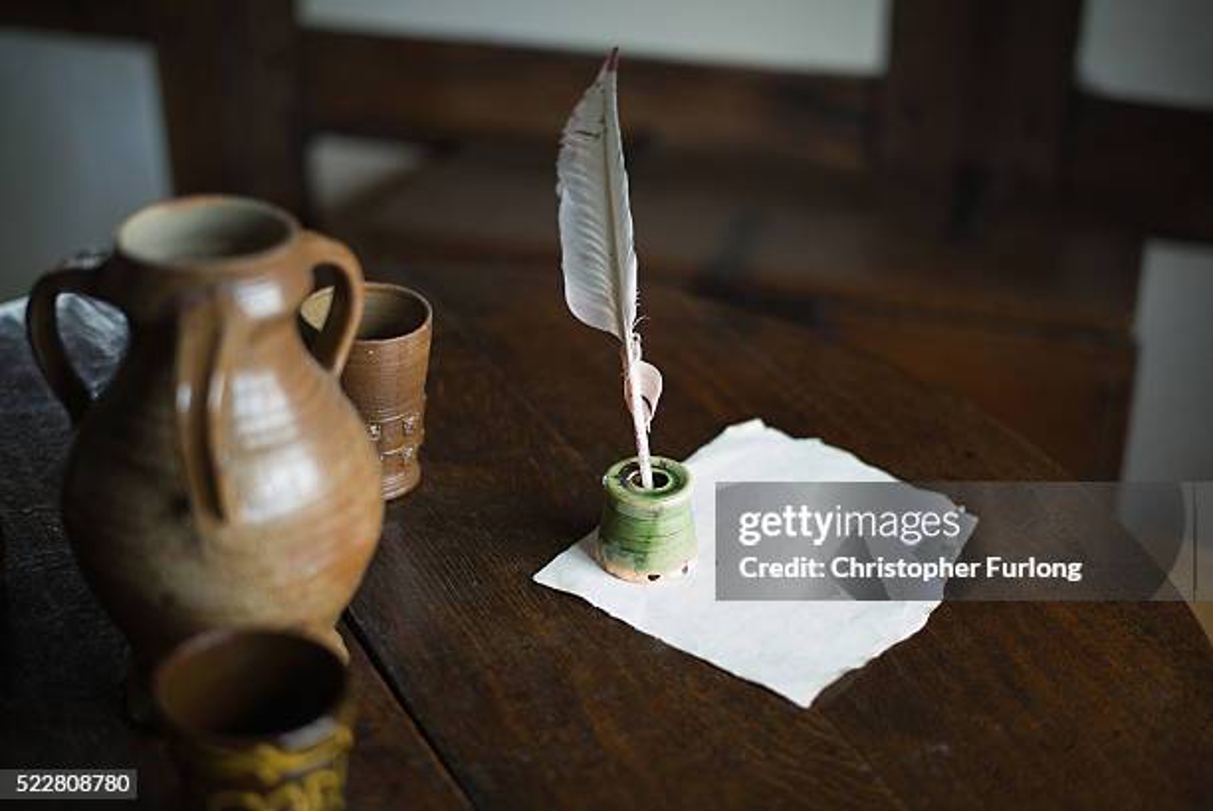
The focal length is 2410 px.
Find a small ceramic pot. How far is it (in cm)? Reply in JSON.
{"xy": [387, 373], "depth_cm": 135.1}
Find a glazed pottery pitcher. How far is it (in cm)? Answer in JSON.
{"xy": [217, 427], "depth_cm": 109.9}
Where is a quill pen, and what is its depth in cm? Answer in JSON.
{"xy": [605, 242], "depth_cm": 130.1}
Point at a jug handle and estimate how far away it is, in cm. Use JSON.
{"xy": [205, 401], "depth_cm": 110.2}
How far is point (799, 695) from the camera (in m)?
1.23
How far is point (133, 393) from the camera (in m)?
1.13
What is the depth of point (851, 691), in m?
1.23
